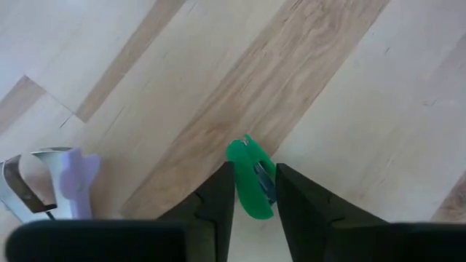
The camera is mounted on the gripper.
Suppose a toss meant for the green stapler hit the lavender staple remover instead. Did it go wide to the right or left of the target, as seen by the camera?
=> left
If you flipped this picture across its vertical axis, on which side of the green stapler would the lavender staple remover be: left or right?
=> right
